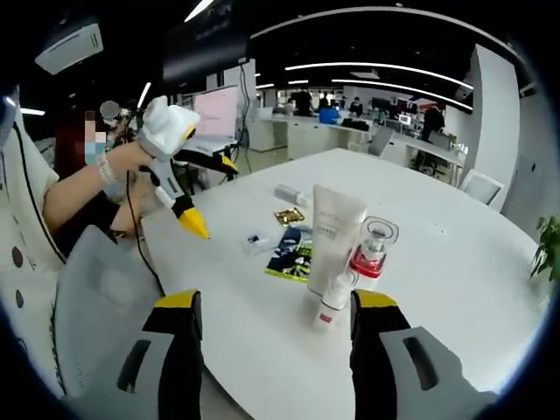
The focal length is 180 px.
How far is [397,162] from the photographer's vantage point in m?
1.903

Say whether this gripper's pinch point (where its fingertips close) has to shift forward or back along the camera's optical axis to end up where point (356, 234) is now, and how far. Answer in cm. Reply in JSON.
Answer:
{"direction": "forward", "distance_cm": 4.8}

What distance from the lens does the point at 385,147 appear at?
165.2cm

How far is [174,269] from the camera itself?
12.65 inches

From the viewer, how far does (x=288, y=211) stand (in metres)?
0.495

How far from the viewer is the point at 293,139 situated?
2.941 meters

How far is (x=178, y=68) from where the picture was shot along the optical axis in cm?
57.0

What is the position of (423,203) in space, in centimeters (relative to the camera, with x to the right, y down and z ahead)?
(53.1, -2.7, 51.7)

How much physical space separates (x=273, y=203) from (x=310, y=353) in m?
0.408

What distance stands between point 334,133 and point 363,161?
1.841 meters

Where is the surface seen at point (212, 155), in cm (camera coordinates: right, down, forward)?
(-11.4, -9.9, 30.5)

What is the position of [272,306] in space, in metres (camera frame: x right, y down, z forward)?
(-0.006, 0.150, 0.263)

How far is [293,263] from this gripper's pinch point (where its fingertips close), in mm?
213

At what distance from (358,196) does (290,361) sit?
0.514m

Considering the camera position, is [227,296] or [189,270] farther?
[189,270]

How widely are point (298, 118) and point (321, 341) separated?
3697 mm

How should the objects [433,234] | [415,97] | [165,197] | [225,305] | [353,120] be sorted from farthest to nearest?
[415,97]
[353,120]
[433,234]
[225,305]
[165,197]

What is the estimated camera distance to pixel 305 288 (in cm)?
29.0

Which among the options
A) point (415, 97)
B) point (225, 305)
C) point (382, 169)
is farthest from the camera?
point (415, 97)

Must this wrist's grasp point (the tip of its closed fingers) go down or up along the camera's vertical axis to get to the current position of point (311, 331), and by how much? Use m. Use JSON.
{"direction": "down", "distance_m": 0.117}

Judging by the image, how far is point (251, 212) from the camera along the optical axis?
0.499 meters

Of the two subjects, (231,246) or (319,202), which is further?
(231,246)

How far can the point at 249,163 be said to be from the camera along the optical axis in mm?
3179

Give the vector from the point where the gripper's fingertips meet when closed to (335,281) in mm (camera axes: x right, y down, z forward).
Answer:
(47, 15, 41)

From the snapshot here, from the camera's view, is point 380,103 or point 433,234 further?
point 380,103

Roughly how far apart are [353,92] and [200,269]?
5.545m

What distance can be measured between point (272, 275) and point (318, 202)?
18.5cm
